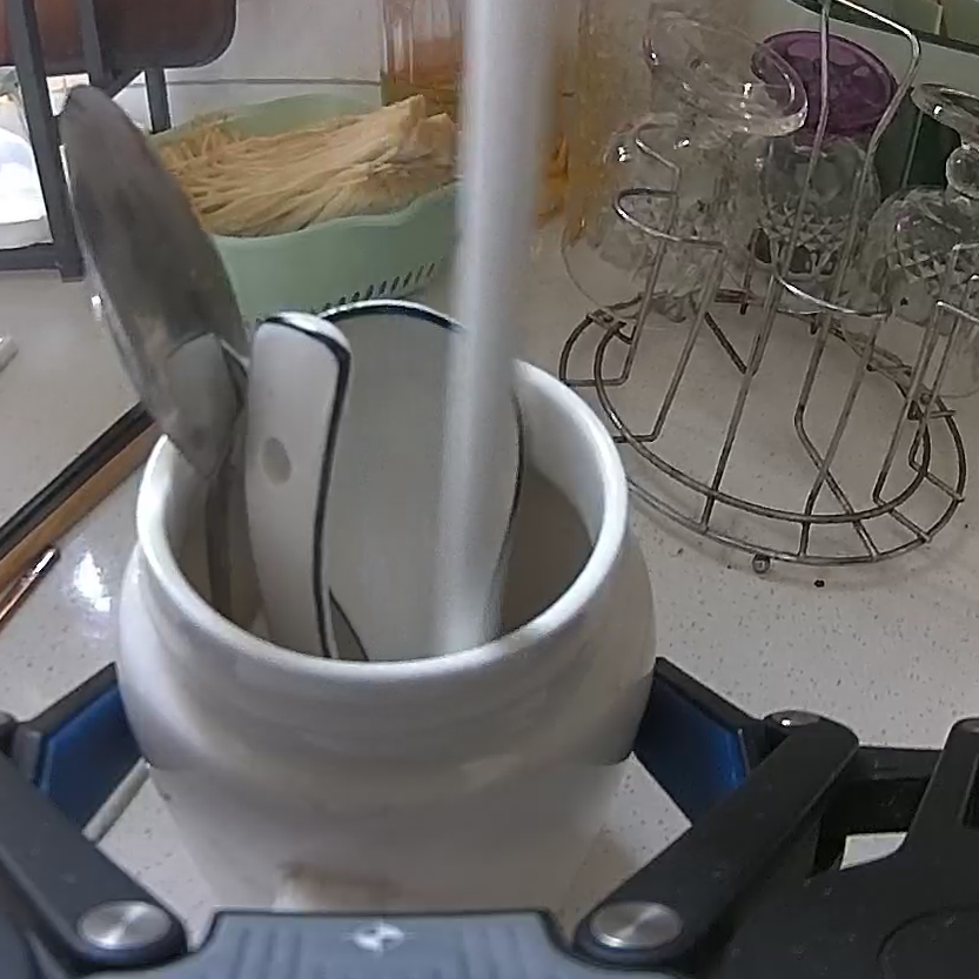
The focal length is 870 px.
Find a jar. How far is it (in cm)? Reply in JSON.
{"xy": [383, 679], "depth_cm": 8.7}
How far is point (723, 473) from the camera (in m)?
0.29
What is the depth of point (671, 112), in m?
0.30
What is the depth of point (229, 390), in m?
0.11
